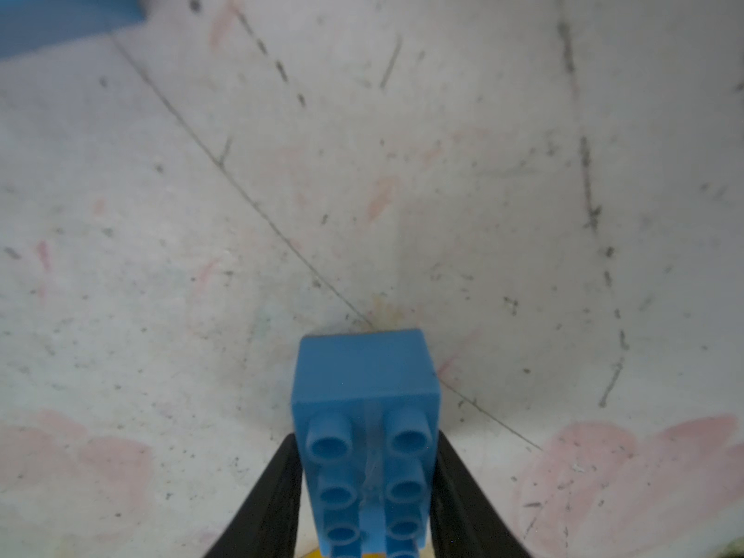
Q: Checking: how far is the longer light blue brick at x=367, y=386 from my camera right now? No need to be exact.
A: around 7 centimeters
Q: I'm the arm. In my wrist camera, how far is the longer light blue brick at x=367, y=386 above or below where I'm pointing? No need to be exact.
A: up: 4 centimeters
